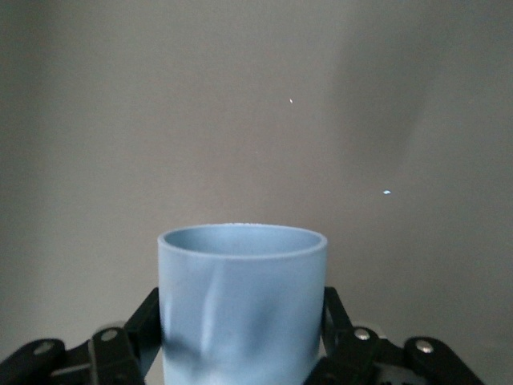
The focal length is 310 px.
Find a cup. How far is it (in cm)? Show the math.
Position in the image: (241, 286)
Opposite edges: (159, 304), (322, 304)
Size in the image = 322 - 159 = 163 px
Real size ≈ 7.1 cm
Distance = focal length · real size / size in the image = 310 · 7.1 / 163 = 13.5 cm
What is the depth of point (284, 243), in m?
0.193
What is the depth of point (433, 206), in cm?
37.8
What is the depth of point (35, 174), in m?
0.424
